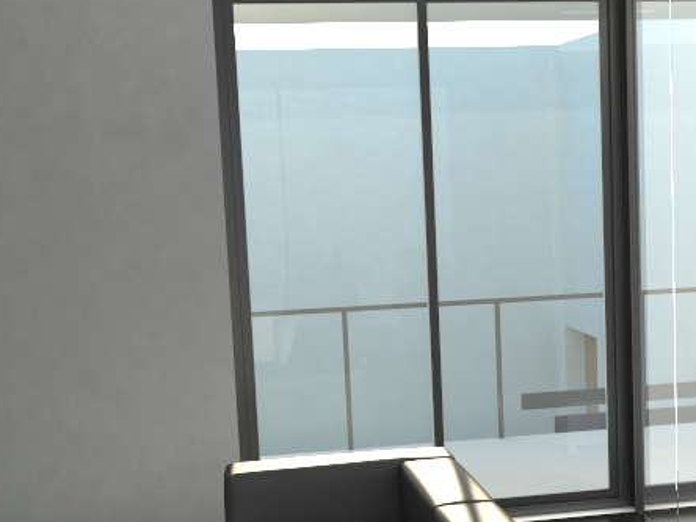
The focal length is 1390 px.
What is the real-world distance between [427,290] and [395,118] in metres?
0.86

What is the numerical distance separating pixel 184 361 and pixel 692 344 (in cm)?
240

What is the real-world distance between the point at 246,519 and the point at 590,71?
117 inches

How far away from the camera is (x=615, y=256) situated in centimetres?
704

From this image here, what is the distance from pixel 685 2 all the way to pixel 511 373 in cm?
208

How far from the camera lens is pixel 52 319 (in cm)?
664

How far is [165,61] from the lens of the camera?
6.62 m

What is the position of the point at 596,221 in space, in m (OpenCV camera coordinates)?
(1.27, -0.20, 7.04)

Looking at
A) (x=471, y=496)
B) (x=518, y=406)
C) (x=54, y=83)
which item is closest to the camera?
(x=471, y=496)

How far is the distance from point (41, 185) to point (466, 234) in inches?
79.8

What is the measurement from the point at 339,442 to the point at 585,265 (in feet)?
5.06

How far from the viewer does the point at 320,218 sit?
22.5 feet

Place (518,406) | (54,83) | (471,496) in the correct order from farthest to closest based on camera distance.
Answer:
(518,406)
(54,83)
(471,496)

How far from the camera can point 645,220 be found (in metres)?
6.74

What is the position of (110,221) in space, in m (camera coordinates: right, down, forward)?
(-1.09, -0.18, 6.64)

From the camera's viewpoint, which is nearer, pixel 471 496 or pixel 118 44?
pixel 471 496

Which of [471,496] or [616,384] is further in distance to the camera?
[616,384]

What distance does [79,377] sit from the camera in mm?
6671

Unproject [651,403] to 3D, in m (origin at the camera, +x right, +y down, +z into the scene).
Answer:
(1.50, 0.70, 6.75)

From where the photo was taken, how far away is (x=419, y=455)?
558 centimetres

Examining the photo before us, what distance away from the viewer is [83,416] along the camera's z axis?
6.69 metres

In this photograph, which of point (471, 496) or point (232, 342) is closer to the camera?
point (471, 496)

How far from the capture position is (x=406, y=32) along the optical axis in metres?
6.85
